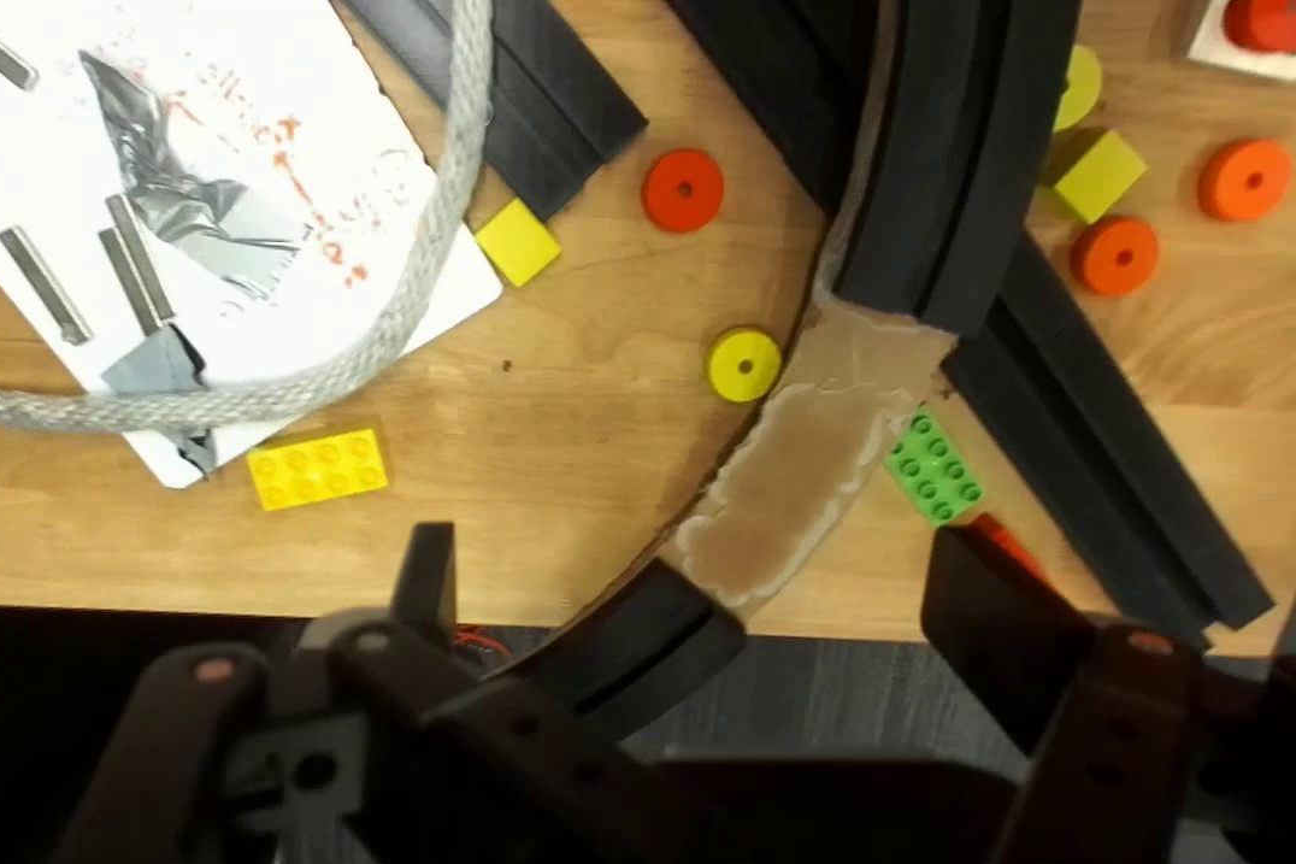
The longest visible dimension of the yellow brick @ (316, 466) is 69 millimetres.
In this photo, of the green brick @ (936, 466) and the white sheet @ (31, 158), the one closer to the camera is the white sheet.
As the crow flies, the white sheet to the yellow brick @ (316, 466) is 188 millimetres.
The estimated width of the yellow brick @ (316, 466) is 33 millimetres.
